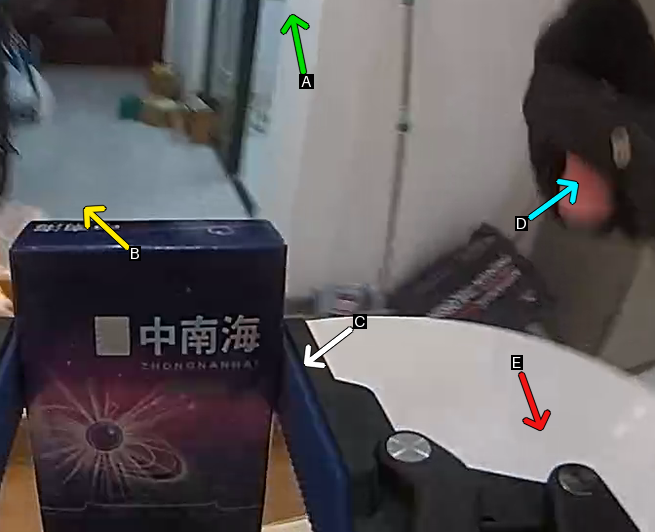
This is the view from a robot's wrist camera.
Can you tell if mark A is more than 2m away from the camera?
No
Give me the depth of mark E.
Roughly 0.5m
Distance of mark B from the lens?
Roughly 2.2m
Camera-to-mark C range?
Roughly 0.1m
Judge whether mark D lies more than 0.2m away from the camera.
No
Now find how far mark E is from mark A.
Roughly 1.4m
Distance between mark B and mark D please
Roughly 2.3m
